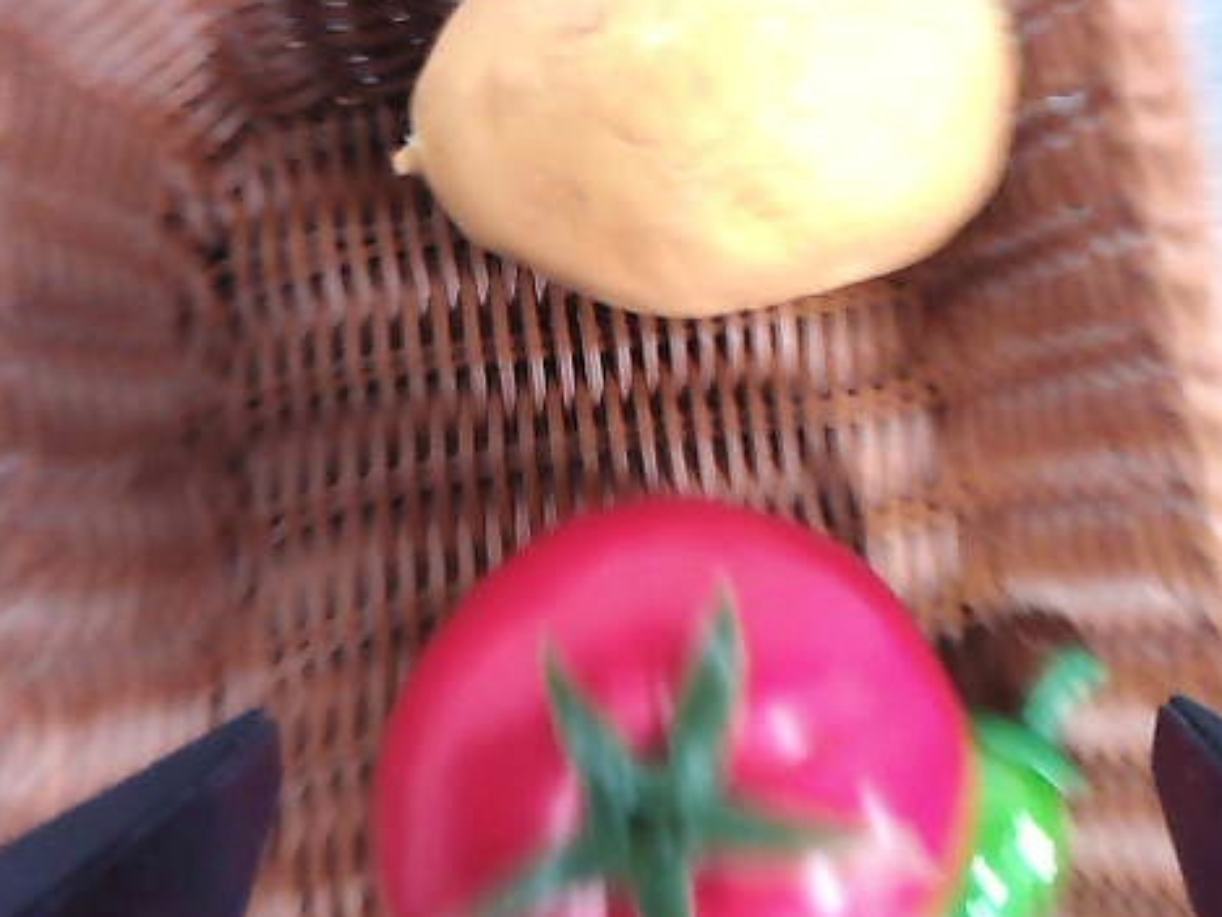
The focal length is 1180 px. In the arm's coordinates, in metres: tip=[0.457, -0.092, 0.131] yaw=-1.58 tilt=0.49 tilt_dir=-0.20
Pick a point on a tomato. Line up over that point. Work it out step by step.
Tomato: pixel (677, 772)
Where the gripper would land: (712, 718)
Error right in the picture ~ -0.004 m
Error up in the picture ~ -0.006 m
Picture right, in the arm's axes = (cos(yaw), sin(yaw)) = (cos(-1.58), sin(-1.58)) = (-0.009, -1.000)
Picture up, in the arm's axes = (-sin(yaw), cos(yaw)) = (1.000, -0.009)
Move = error right * picture right + error up * picture up = -0.004 * (-0.009, -1.000) + (-0.006) * (1.000, -0.009) = (-0.006, 0.004) m
Goal = tip + move = (0.457, -0.092) + (-0.006, 0.004) = (0.451, -0.088) m
Length of the move = sqrt((-0.006)**2 + 0.004**2) = 0.007 m
Lined up to begin with (within 0.02 m)? 0.007 < 0.02, so yes
